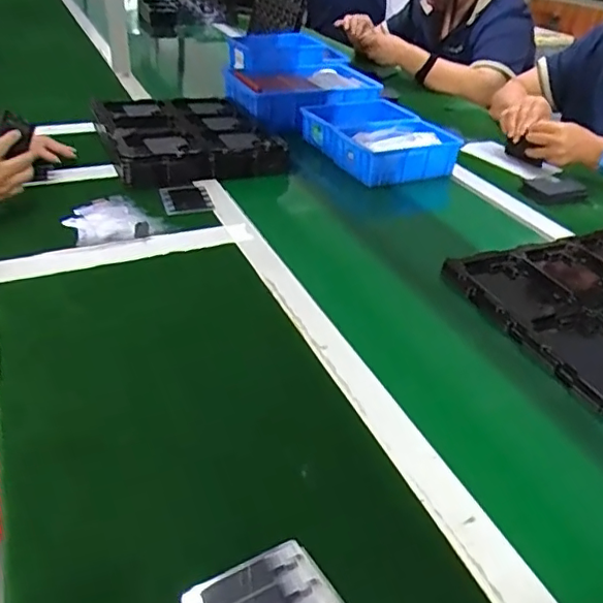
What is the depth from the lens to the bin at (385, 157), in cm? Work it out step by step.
Edges: (320, 152), (459, 137)
True span across the view: about 25.2 cm
Apparent span = sqrt((459 - 320)^2 + (152 - 137)^2) = 140 px
Focal length: about 590 px
Depth = focal length * true span / apparent span = 590 * 25.2 / 140 = 106.2 cm
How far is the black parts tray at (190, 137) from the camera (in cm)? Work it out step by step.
Edges: (104, 145), (282, 139)
True span across the view: about 30.3 cm
Apparent span = sqrt((282 - 104)^2 + (145 - 139)^2) = 178 px
Depth = focal length * true span / apparent span = 590 * 30.3 / 178 = 100.4 cm
